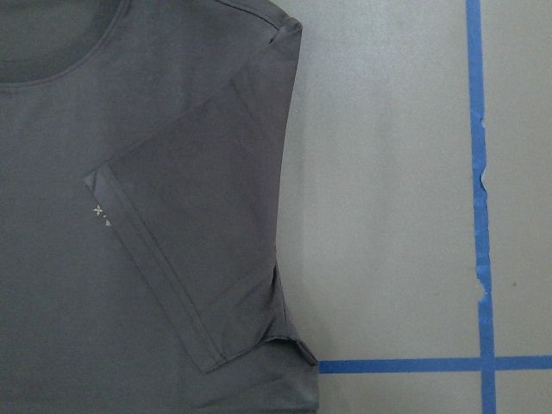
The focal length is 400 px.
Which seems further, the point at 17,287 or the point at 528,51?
the point at 17,287

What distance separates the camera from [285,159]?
0.298 meters

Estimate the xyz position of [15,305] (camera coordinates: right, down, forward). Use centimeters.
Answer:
(-20.4, 7.8, 30.9)

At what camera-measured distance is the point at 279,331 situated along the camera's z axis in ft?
0.922

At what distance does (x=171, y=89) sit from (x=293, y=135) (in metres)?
0.100

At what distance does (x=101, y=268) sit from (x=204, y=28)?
0.198m

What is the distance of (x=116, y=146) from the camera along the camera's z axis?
1.001ft

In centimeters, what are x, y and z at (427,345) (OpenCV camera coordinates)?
(10.9, 10.1, 28.8)

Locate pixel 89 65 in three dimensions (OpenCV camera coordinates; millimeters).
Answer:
(-145, -108, 307)

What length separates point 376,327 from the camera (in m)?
0.291

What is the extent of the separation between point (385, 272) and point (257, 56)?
0.186 meters

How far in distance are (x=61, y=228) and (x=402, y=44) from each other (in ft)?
0.956

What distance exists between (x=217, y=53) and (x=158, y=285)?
181mm

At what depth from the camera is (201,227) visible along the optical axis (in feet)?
0.975

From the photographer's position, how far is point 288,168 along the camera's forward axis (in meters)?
0.298

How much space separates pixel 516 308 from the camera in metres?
0.284

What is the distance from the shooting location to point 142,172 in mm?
302

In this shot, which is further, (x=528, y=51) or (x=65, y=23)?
(x=65, y=23)

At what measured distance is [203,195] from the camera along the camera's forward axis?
0.977ft

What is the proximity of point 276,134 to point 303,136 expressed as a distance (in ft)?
0.065
